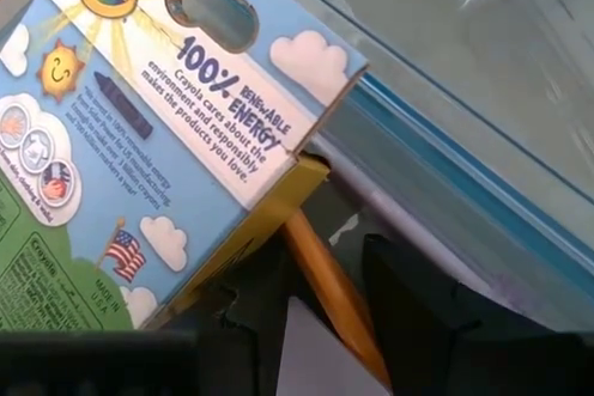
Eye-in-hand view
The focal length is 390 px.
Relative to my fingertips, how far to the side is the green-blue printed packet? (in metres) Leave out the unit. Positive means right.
-0.044
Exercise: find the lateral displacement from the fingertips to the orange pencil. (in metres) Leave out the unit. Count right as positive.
-0.003
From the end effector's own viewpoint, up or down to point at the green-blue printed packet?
up
